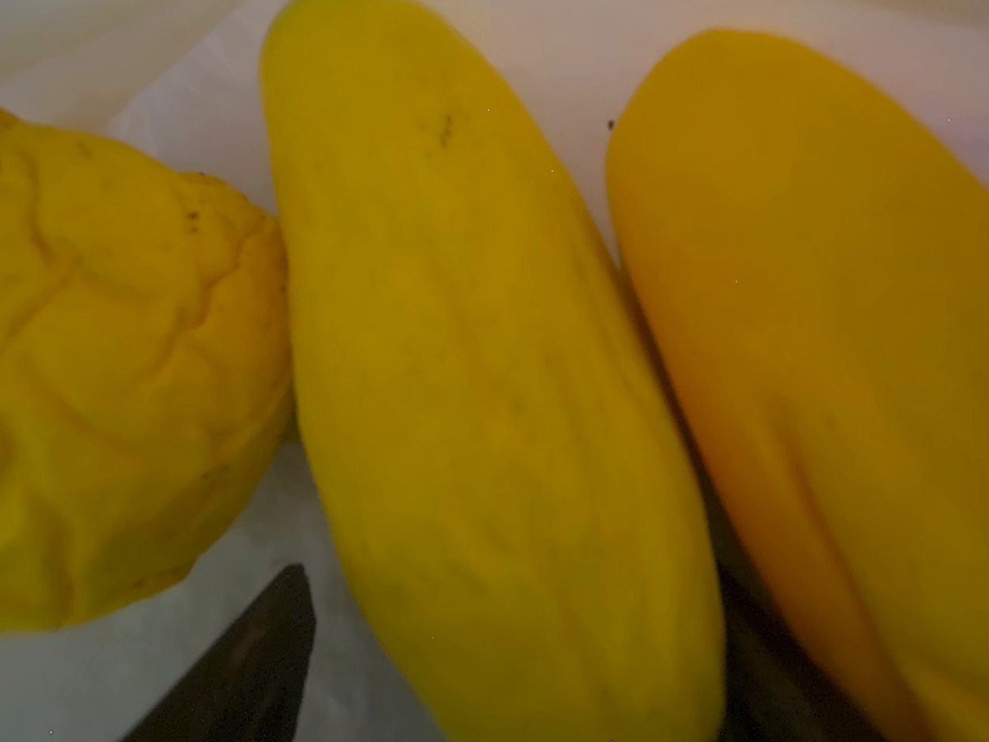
### Considering the long yellow fruit located at (471, 361) and the orange fruit located at (922, 402), which is closer to the gripper's fingertip position?
(A) the long yellow fruit
(B) the orange fruit
A

### If the robot moves its gripper to the left, does the gripper head away from the wrinkled round yellow fruit located at (0, 370)?
(A) No
(B) Yes
A

